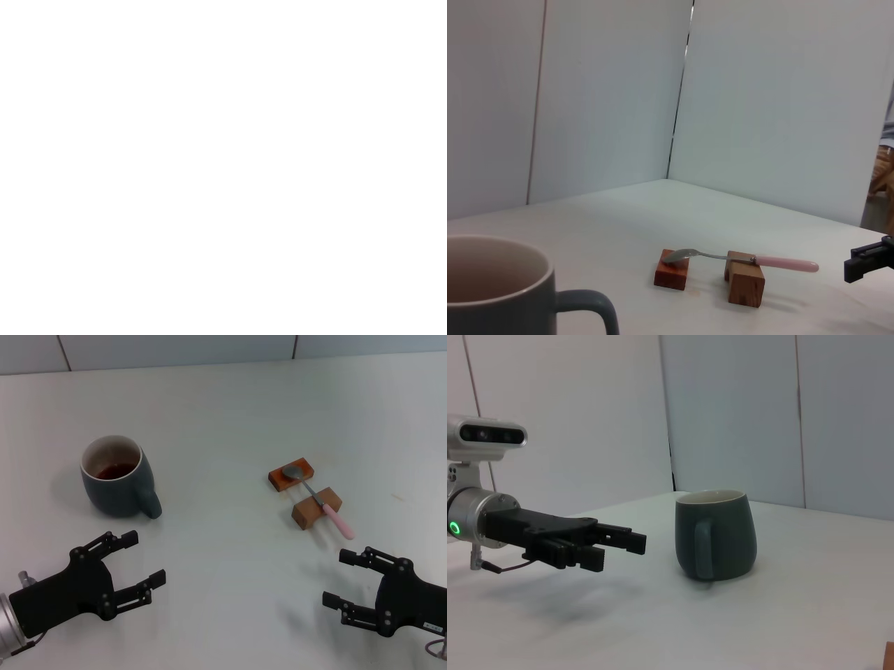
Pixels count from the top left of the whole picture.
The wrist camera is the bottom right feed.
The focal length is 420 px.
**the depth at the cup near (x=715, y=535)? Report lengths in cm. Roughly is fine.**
Roughly 46 cm.

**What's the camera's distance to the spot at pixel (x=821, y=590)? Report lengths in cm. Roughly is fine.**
About 42 cm from the camera.

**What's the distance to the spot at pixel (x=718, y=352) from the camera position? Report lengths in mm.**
I'd say 837 mm.

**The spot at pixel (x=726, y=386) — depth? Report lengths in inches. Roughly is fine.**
Maybe 33 in.

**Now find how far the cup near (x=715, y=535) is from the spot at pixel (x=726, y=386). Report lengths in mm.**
I get 470 mm.

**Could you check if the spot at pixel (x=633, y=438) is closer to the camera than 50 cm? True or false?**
false

